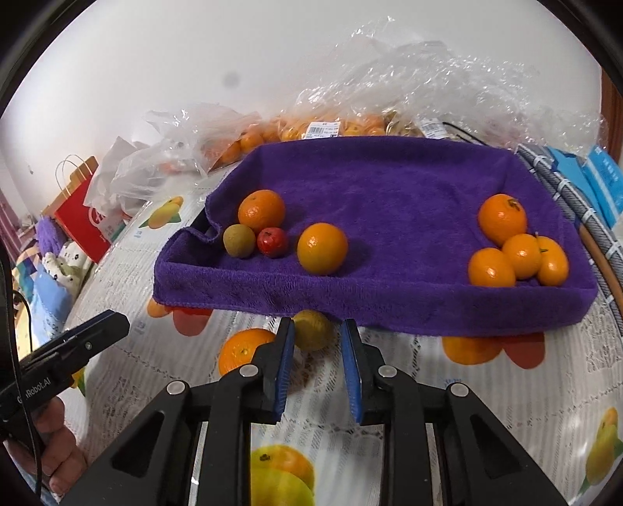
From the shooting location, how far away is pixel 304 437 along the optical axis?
0.103 meters

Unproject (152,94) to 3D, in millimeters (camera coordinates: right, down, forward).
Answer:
(-391, -407, 362)

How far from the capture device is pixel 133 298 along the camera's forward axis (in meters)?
0.193

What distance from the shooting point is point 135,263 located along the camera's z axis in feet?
0.758

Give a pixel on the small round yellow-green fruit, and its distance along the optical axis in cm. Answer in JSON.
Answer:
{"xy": [312, 335], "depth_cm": 12.3}

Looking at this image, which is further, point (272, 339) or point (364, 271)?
point (364, 271)

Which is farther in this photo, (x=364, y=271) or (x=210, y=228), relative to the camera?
(x=210, y=228)

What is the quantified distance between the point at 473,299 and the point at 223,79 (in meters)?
0.522

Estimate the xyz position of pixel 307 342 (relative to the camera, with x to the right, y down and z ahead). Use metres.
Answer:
(-0.005, 0.042, 0.124)

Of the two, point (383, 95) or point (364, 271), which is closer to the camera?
point (364, 271)

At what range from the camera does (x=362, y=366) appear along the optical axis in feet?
0.259

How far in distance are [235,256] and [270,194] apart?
0.198 feet

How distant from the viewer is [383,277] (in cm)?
15.6

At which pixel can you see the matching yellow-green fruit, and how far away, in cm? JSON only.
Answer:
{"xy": [238, 240], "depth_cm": 17.8}

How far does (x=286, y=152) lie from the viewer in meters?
0.266

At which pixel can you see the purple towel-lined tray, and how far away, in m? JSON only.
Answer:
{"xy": [389, 308], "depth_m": 0.118}

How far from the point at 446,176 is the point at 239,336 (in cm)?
24.3

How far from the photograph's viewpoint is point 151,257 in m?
0.233

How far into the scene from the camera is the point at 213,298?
15.8 cm

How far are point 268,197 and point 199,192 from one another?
0.174 metres

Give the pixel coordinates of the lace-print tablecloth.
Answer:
(519, 402)
